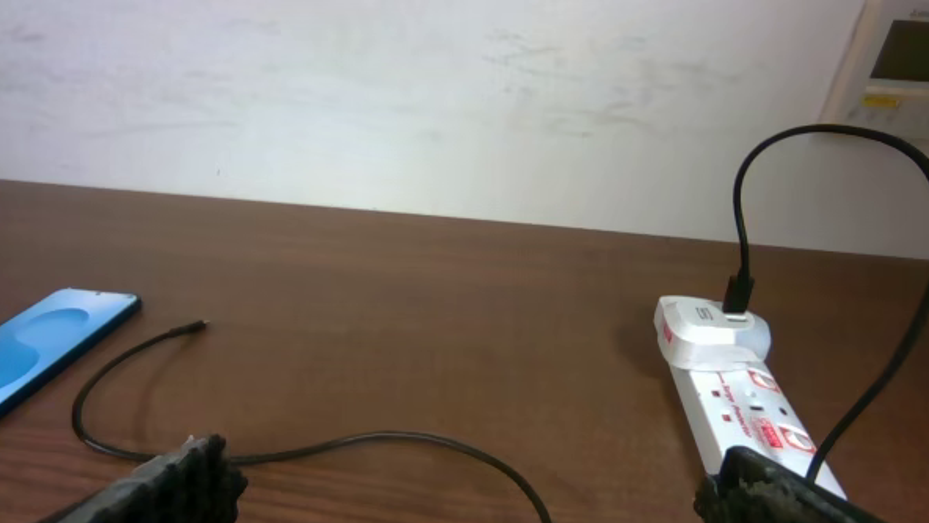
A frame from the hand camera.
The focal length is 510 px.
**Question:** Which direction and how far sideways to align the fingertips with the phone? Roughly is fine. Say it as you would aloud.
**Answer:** Left by three hundred nineteen millimetres

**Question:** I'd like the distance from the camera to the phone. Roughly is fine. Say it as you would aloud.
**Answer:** Three hundred sixty-nine millimetres

